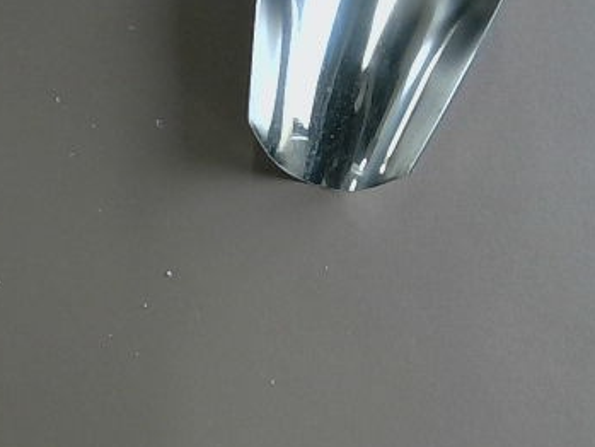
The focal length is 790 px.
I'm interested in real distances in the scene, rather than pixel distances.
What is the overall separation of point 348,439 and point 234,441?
0.155 feet

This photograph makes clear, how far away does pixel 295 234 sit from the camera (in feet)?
1.089

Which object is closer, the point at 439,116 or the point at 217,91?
the point at 439,116

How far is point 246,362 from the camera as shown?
0.327 metres

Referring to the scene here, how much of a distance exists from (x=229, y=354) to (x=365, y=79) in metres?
0.127

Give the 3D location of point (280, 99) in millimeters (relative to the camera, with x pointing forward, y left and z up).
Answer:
(323, 7, 51)

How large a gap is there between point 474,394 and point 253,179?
12.9cm

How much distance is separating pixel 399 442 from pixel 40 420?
0.488 ft

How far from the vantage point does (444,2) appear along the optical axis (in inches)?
12.71

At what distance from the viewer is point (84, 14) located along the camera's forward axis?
1.103ft

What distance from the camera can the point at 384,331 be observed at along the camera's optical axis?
33.0cm

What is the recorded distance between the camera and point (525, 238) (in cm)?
33.4

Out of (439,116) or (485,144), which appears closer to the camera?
(439,116)

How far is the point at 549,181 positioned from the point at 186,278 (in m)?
0.159

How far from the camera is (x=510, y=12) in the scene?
1.119ft

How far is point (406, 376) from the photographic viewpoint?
0.329 meters

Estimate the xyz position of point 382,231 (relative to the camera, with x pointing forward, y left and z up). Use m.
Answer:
(0.333, -0.036, -0.003)

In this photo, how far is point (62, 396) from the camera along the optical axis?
324 millimetres

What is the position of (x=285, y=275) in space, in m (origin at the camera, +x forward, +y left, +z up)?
(0.330, 0.005, -0.022)

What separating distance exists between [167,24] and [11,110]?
76mm
